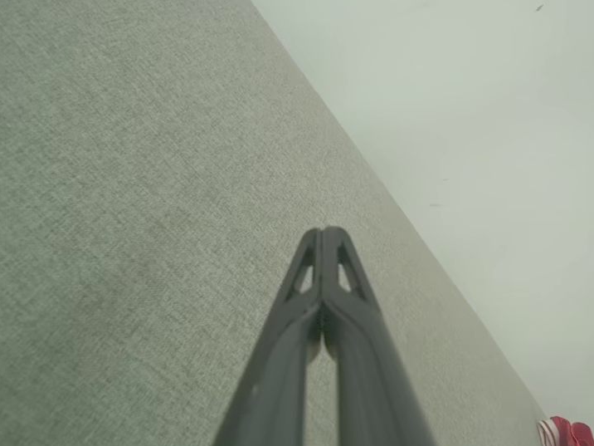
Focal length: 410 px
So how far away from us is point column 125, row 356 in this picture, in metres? Looks like 0.149 m.
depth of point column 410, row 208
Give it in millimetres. Approximately 660 mm.
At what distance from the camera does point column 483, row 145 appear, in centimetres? It's 58.2 cm away.
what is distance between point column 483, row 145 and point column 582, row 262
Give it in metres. Around 0.284 m.
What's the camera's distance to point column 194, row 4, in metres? 0.311 m from the camera.
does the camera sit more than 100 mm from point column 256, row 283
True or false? true
